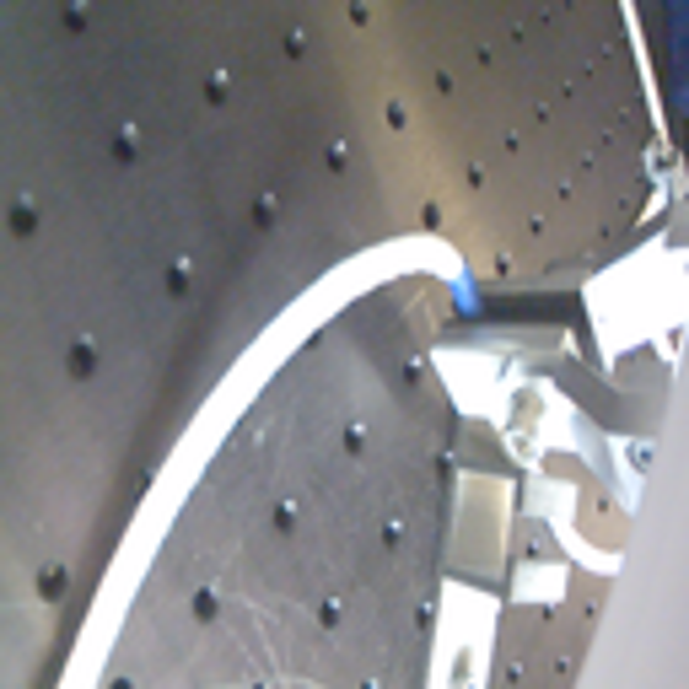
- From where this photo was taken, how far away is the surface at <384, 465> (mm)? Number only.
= 151
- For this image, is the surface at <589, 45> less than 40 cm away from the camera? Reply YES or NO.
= YES
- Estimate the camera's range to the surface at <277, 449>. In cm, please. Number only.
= 13.2
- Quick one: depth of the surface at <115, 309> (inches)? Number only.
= 4.3
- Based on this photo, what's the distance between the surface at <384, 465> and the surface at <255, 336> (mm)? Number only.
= 47
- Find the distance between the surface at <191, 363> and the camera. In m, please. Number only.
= 0.120
